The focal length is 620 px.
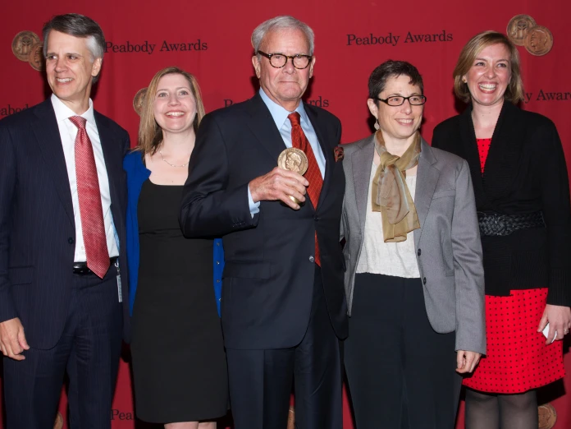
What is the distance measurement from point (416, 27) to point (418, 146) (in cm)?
154

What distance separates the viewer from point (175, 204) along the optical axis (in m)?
2.91

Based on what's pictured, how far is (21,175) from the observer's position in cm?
256

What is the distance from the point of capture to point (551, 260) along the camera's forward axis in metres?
3.00

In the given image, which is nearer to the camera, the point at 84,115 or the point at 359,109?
the point at 84,115

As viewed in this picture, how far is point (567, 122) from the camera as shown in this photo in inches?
159

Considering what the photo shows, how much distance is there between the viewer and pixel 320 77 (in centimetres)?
406

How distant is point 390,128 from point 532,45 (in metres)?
1.84

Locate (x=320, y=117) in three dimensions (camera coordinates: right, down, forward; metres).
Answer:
(0.16, -0.45, 2.88)

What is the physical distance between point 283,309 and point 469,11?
2.55 m

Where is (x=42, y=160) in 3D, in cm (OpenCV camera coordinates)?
(-101, -22, 258)

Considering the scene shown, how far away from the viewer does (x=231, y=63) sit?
4041mm

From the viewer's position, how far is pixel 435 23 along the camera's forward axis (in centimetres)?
400

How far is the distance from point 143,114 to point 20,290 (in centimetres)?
108

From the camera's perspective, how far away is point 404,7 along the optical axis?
4.00 metres

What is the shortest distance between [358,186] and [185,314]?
1009 millimetres

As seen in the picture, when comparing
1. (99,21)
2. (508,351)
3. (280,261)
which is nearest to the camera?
(280,261)

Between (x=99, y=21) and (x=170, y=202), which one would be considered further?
(x=99, y=21)

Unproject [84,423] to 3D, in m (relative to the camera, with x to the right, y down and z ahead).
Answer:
(-0.88, 0.92, 2.74)

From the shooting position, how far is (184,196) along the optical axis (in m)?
2.55

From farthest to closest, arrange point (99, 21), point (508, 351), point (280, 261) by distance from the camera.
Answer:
point (99, 21), point (508, 351), point (280, 261)

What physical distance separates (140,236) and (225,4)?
182cm

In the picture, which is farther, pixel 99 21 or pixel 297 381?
pixel 99 21
